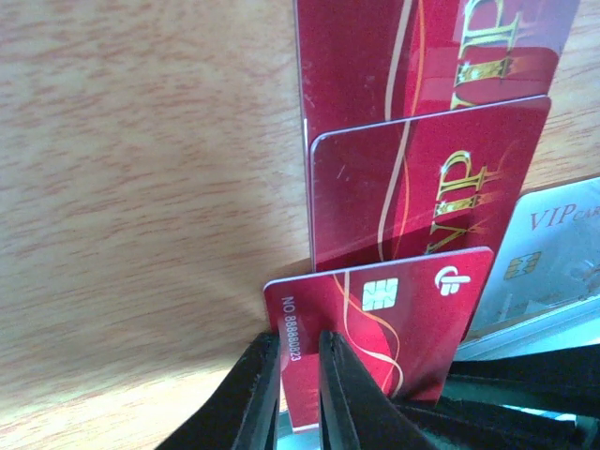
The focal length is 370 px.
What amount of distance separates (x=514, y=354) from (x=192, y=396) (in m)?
0.130

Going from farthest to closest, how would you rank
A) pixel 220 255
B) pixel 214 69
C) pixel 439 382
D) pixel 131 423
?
1. pixel 439 382
2. pixel 131 423
3. pixel 220 255
4. pixel 214 69

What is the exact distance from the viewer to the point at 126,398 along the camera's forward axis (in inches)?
3.59

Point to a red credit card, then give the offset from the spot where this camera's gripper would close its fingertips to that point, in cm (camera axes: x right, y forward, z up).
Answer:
[384,320], offset (2.3, 0.2, 0.8)

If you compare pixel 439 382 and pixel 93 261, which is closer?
pixel 93 261

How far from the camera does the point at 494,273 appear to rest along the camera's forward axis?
108 millimetres

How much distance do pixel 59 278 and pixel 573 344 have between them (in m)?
0.203

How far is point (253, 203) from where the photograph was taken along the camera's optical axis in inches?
2.76

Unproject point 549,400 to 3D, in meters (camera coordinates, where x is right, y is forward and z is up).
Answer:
(0.074, 0.106, -0.052)

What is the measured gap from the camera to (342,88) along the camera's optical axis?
6.2cm

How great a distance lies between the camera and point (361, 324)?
0.318 feet

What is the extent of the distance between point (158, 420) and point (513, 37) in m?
0.123

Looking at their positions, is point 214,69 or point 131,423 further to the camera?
point 131,423

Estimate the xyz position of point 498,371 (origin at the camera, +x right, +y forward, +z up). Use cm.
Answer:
(6.5, 11.7, -4.8)

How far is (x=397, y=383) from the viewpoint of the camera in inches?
4.72

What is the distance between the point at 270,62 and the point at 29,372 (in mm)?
80

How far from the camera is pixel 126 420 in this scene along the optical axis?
9.6 cm

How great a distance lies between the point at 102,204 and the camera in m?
0.061
